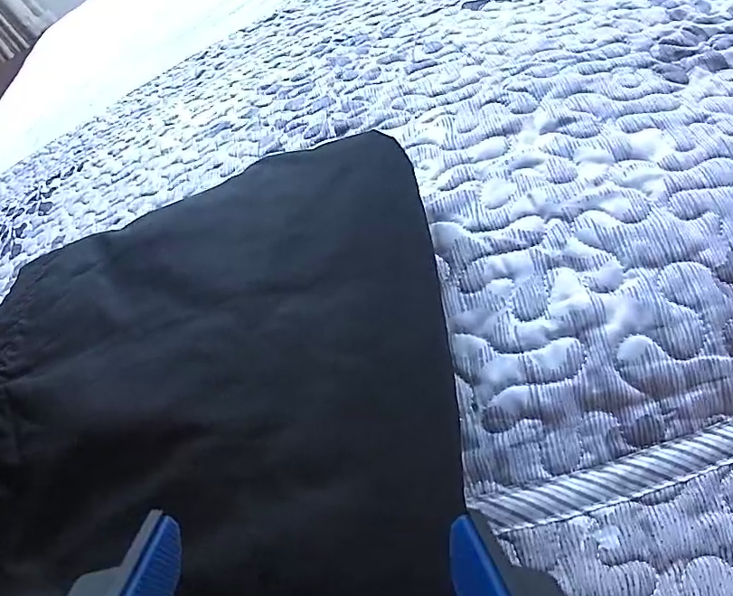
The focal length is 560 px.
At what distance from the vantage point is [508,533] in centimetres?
18.7

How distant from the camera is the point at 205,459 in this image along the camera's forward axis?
0.594 ft

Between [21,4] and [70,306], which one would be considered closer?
[70,306]

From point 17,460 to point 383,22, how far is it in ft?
1.51

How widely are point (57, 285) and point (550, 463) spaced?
25.7 cm

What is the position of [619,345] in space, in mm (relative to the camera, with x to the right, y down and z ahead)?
(100, 16, 202)

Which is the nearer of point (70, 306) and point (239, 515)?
point (239, 515)

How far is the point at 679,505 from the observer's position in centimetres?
16.9

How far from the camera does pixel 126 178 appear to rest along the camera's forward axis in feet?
1.59

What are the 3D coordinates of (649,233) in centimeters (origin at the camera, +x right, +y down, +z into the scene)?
(12.3, -3.2, 21.9)

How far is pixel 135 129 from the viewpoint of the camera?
56.0cm

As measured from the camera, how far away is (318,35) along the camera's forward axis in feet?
1.67

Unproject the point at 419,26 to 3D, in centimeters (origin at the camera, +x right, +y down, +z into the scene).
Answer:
(4.9, -23.5, 43.7)

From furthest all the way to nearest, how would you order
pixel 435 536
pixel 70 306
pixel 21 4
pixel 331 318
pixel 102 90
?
pixel 21 4, pixel 102 90, pixel 70 306, pixel 331 318, pixel 435 536

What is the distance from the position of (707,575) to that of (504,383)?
0.11 m

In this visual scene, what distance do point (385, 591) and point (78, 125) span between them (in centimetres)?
76.3

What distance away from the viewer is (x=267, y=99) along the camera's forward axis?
17.76 inches

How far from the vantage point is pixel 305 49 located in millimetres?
502

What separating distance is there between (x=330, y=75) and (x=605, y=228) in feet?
0.95

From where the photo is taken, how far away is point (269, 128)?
16.07 inches

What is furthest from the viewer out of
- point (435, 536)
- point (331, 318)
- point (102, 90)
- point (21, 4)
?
point (21, 4)
